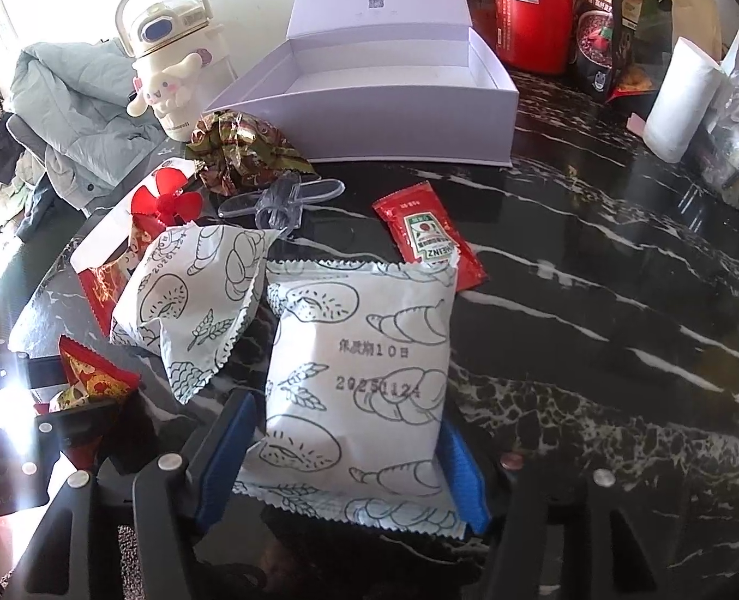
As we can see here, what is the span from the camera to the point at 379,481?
0.09m

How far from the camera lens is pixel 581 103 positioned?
27.4 cm

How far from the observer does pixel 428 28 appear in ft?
0.95

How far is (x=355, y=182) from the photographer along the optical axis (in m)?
0.21

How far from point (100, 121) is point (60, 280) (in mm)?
622

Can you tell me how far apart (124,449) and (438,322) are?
0.17 meters

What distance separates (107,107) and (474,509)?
0.96 metres

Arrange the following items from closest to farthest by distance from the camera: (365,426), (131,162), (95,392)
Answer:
1. (365,426)
2. (95,392)
3. (131,162)

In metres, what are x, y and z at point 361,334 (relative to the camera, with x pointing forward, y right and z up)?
(0.102, -0.002, -0.011)

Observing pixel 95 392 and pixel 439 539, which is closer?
pixel 439 539

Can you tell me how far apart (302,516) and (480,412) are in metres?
0.08

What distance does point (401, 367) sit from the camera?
3.86 inches

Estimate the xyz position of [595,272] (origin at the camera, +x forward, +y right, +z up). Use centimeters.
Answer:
(15.8, 12.9, 1.6)

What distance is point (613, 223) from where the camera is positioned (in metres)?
0.18

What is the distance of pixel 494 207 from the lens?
19.1 centimetres

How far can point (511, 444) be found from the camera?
11.9 cm

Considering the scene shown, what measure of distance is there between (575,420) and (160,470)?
0.15 m

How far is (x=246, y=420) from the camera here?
9.3 cm

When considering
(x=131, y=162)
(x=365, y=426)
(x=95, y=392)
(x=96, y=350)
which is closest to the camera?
(x=365, y=426)

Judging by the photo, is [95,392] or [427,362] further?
[95,392]

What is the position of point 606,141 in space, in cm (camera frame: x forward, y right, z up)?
(22.9, 22.5, 14.7)

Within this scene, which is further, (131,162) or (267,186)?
(131,162)

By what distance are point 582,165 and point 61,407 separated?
38.1cm
